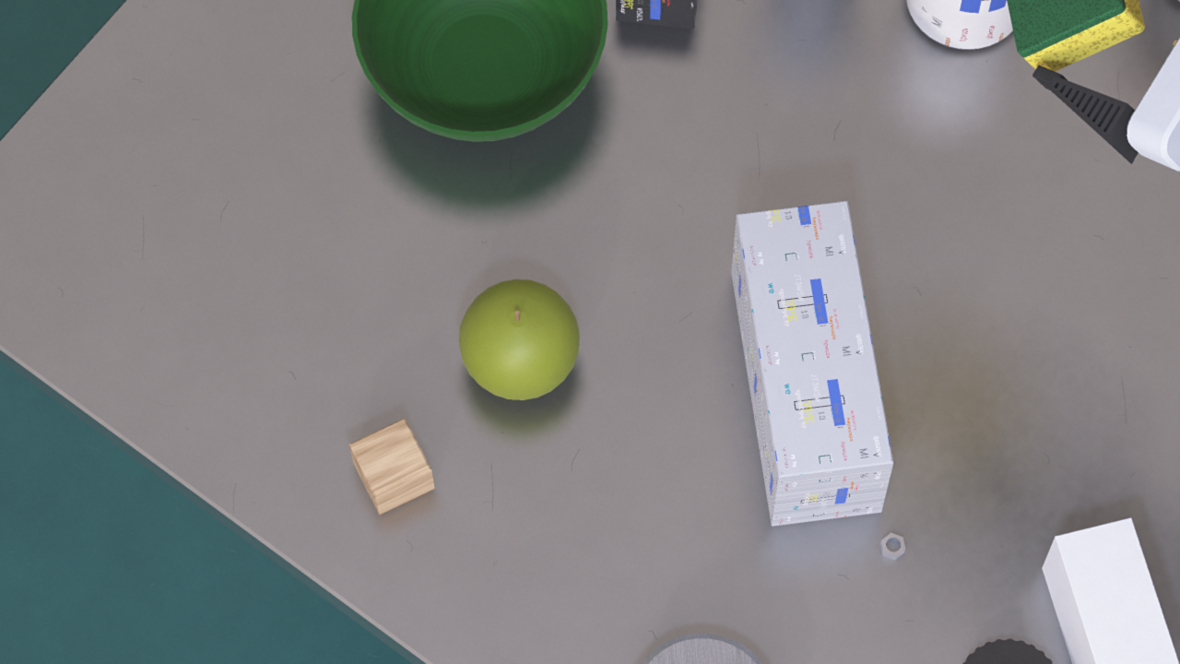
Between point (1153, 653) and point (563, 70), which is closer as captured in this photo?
point (1153, 653)

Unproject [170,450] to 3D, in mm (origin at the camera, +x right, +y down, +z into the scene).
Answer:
(-247, 70, 1884)

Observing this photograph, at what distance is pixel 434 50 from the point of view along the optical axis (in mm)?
1974

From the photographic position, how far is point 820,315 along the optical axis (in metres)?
1.815

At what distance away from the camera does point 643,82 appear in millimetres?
1969

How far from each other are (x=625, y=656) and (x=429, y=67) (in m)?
0.391

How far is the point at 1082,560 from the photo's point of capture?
179.1 centimetres

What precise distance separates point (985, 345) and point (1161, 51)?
0.226m

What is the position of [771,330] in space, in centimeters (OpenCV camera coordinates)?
(10.2, -0.1, 181.2)

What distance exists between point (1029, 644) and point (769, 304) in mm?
246

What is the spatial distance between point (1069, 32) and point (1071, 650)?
0.401 meters

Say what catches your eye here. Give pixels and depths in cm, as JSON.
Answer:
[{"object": "nut", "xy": [892, 553], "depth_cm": 185.0}, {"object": "box", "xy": [810, 363], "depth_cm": 180.5}]

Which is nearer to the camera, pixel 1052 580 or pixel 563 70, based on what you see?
pixel 1052 580

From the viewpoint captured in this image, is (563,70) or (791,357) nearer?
(791,357)

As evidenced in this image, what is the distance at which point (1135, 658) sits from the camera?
177.0 cm

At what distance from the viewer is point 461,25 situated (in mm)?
1980

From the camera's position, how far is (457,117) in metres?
1.952

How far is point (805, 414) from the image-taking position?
1794mm
